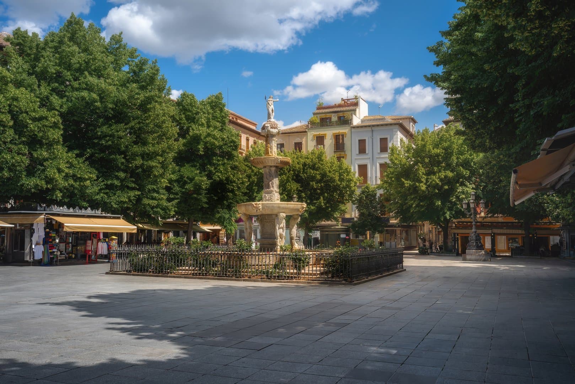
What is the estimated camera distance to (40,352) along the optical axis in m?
6.46

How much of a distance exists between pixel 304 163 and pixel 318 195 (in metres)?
3.17

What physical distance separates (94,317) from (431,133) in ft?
131

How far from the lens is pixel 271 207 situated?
20188 mm

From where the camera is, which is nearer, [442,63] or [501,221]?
[442,63]

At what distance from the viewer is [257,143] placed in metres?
48.4

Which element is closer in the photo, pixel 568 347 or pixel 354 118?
pixel 568 347

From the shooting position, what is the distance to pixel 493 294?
1348cm

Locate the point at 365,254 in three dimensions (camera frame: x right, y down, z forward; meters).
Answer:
(2.79, 2.24, 17.09)

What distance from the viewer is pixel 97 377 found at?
542 cm

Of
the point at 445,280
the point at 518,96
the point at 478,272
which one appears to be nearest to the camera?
the point at 518,96

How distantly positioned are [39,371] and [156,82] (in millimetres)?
27612

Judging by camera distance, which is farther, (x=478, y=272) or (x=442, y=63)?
(x=478, y=272)

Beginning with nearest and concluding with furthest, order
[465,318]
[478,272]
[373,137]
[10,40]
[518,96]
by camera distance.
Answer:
[465,318], [518,96], [478,272], [10,40], [373,137]

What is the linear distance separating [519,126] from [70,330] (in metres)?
12.3

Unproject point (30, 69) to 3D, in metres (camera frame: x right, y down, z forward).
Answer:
(-14.91, -7.13, 27.66)

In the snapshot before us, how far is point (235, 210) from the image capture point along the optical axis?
35906mm

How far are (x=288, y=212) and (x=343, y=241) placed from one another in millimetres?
34145

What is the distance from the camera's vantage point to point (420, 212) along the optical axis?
42.9 meters

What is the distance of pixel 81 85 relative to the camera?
1096 inches

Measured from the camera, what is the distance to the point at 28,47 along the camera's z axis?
28156 mm

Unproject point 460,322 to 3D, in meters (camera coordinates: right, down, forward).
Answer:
(3.24, 2.45, 8.93)

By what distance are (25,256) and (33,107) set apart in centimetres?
884
